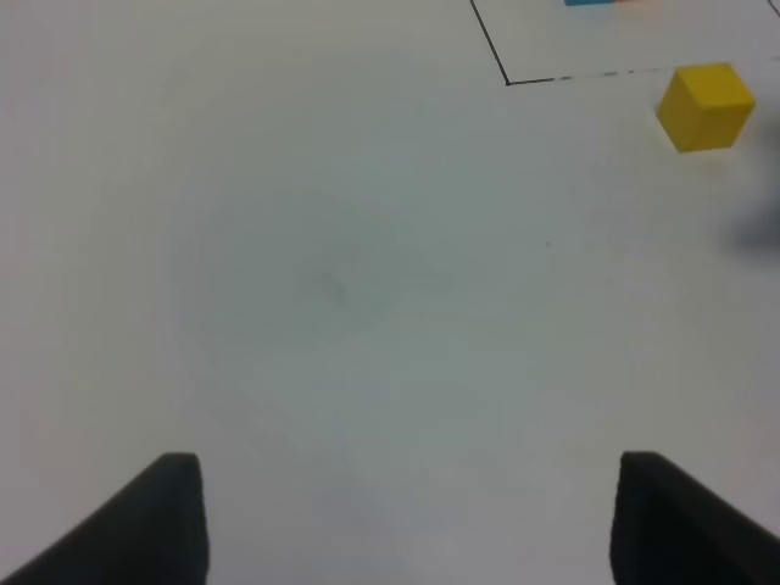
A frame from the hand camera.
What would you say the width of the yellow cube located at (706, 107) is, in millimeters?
Approximately 60 millimeters

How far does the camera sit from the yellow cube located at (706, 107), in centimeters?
Approximately 44.9 centimeters

